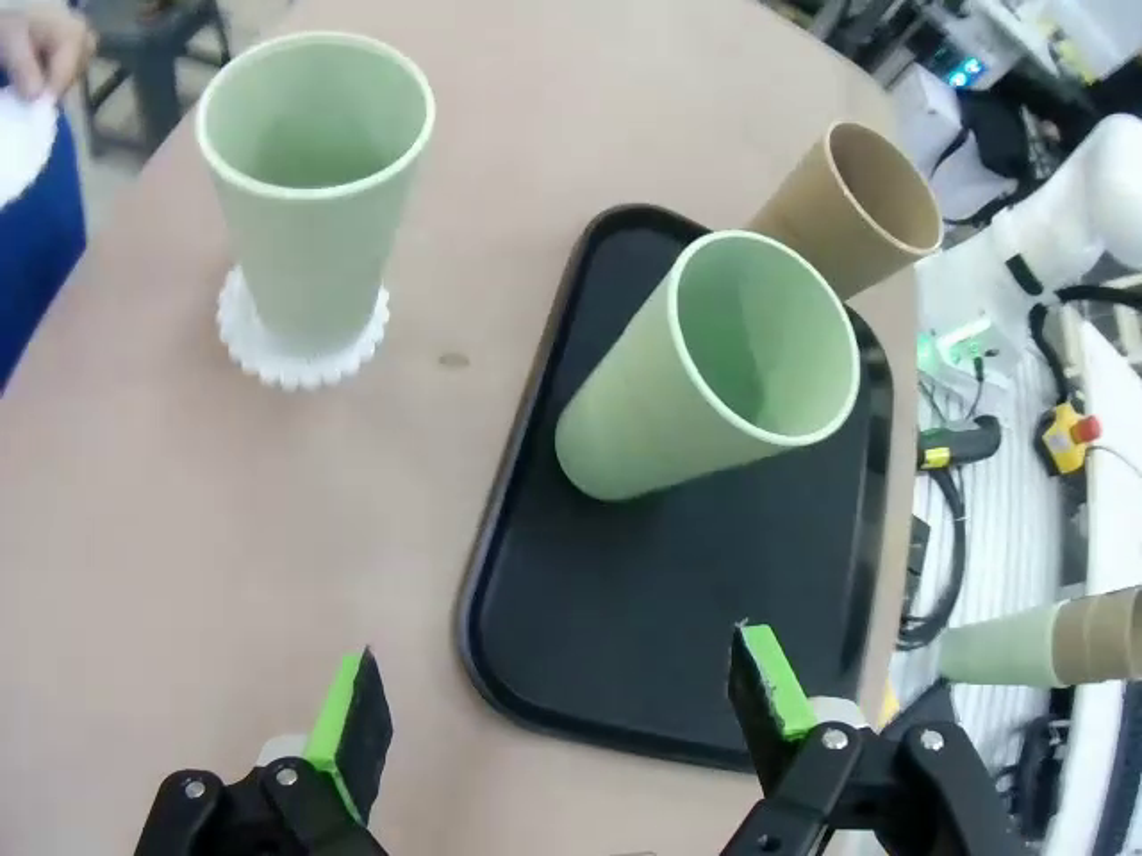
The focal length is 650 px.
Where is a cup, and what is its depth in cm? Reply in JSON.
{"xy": [732, 370], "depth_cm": 30.2}
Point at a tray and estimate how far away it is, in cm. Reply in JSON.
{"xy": [600, 610], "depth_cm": 34.0}
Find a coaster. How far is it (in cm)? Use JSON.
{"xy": [247, 339], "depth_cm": 31.5}
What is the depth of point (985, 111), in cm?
157.7
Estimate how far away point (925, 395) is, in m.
0.680
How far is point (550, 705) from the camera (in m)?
0.317
